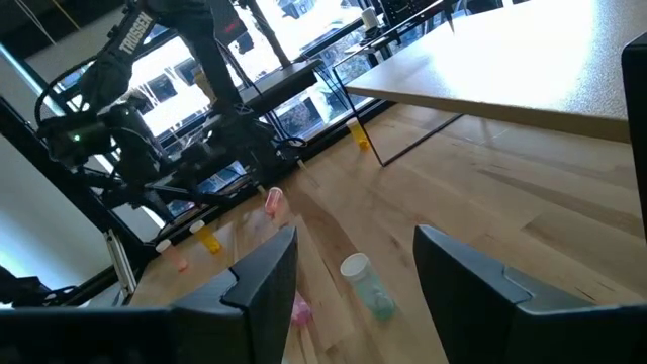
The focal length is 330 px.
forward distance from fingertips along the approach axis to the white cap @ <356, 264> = 14.6 cm.
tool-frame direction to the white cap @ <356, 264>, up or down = Down.
